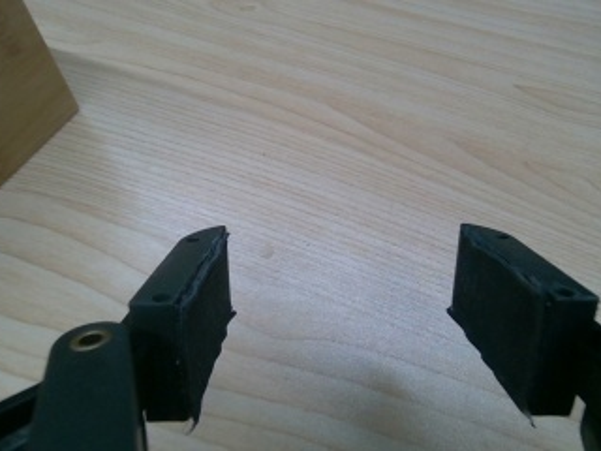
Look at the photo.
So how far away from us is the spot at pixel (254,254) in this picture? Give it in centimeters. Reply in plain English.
The camera sees the spot at pixel (254,254) at a depth of 14.8 cm.

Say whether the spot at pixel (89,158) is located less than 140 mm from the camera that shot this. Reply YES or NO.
NO.

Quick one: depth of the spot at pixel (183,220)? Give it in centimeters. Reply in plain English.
The spot at pixel (183,220) appears at a camera distance of 15.6 cm.

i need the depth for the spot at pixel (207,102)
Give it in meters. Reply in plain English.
The spot at pixel (207,102) sits 0.193 m from the camera.

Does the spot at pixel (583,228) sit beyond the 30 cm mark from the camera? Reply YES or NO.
NO.

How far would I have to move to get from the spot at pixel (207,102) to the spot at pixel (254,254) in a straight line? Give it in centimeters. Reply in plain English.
The straight-line distance between the spot at pixel (207,102) and the spot at pixel (254,254) is 8.6 cm.

